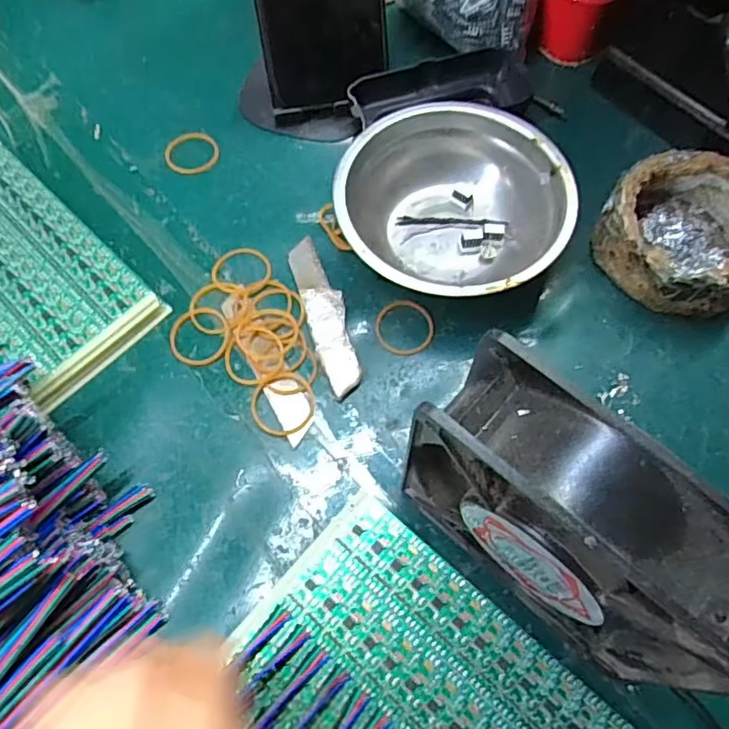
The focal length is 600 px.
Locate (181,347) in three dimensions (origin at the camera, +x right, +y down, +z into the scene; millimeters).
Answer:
(-100, -10, 327)

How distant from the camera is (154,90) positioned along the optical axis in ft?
1.334

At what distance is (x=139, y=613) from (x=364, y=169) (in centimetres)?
25.2

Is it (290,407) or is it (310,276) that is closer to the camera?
(290,407)

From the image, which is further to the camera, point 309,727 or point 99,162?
point 99,162

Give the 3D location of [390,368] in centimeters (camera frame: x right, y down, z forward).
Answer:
(1.4, 0.2, 32.1)

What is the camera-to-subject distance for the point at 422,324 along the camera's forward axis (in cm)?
33.2

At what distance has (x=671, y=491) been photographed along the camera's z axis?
0.175m

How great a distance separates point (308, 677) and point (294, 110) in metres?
0.328

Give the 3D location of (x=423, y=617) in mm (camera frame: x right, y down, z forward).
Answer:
(26, 113, 267)

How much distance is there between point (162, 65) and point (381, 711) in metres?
0.419

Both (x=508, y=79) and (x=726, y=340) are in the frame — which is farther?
(x=508, y=79)

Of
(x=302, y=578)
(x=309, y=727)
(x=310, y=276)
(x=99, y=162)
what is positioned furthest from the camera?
(x=99, y=162)

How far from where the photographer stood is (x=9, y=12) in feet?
1.452

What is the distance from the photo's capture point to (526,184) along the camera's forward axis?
34.6 centimetres

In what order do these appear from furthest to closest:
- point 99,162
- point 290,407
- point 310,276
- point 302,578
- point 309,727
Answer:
point 99,162 > point 310,276 > point 290,407 > point 302,578 > point 309,727

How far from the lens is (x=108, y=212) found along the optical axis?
0.364 meters

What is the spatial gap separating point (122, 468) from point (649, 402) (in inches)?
10.69

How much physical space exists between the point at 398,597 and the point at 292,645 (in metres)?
0.052

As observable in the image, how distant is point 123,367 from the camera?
323mm

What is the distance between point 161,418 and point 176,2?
32.4cm

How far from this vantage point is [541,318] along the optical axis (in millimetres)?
332

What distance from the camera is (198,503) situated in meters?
0.291
